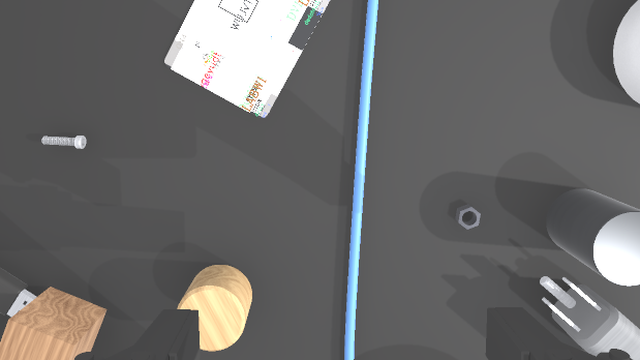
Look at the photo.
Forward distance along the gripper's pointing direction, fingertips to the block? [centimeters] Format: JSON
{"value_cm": 4.0}

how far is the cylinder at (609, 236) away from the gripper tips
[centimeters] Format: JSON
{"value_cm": 11.4}

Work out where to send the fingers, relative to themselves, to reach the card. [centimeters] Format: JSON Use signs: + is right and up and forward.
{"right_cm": -3.5, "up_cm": 11.7, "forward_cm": 6.6}

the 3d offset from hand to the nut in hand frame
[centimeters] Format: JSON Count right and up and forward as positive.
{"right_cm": 6.6, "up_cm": 1.8, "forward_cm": 6.5}

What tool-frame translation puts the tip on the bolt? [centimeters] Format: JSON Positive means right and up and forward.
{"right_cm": -12.6, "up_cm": 5.6, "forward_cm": 6.4}

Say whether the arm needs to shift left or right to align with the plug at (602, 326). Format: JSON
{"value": "right"}

